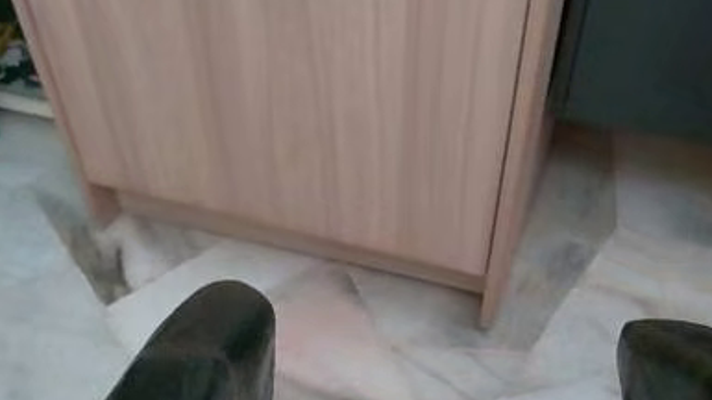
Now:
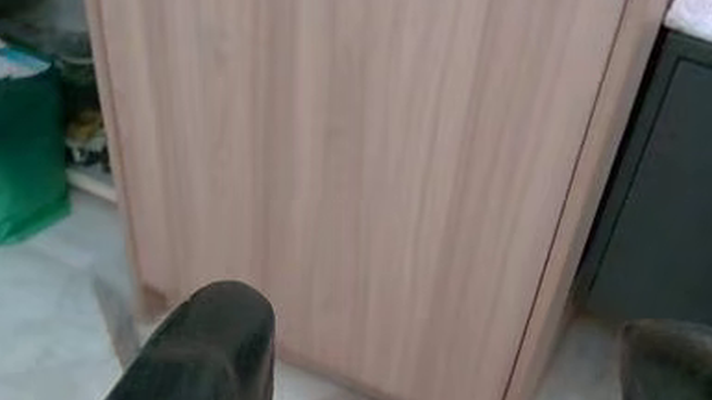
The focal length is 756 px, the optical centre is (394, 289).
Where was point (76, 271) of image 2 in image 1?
[16, 191]
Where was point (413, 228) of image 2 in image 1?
[371, 46]
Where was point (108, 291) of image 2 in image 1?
[55, 204]
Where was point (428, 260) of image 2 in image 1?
[392, 80]
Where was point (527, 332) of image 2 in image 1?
[510, 142]
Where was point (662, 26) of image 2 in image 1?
out of view
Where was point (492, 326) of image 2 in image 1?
[472, 144]
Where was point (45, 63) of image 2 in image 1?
out of view
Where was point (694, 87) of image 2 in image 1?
out of view
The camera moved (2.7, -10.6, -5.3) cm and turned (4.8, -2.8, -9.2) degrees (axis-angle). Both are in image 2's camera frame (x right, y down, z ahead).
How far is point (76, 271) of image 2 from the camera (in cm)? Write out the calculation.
Match in image 1: (16, 191)
Lens distortion: small
With the camera's turn undone = (16, 191) rotated by (-4.8, 2.8, 9.2) degrees = (79, 202)
Parallax in y = 202 - 271 = -69 px
Pixels from centre = 202 - 289 = -87 px
Depth = (focal length * move down - pixels from centre * move ahead) / parallax = (756 * (-10.6) - (-87) * (-5.3)) / (-69) = (-8013.6 - 461.1) / (-69) = -8474.7 / (-69) = 122.8 cm
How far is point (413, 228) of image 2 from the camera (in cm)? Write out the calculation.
Match in image 1: (371, 46)
Lens distortion: small
With the camera's turn undone = (371, 46) rotated by (-4.8, 2.8, 9.2) degrees = (441, 116)
Parallax in y = 116 - 228 = -112 px
Pixels from centre = 116 - 289 = -173 px
Depth = (focal length * move down - pixels from centre * move ahead) / parallax = (756 * (-10.6) - (-173) * (-5.3)) / (-112) = (-8013.6 - 916.9) / (-112) = -8930.5 / (-112) = 79.7 cm
